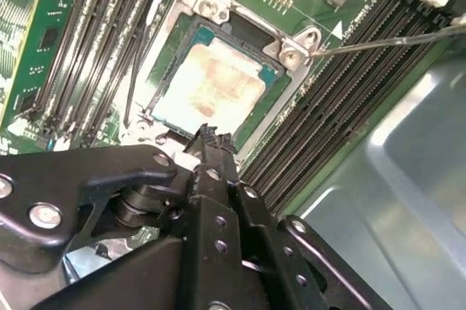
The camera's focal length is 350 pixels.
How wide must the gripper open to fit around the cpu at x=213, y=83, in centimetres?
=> That'd be about 4.4cm.
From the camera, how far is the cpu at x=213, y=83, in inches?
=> Somewhere near 6.8in.
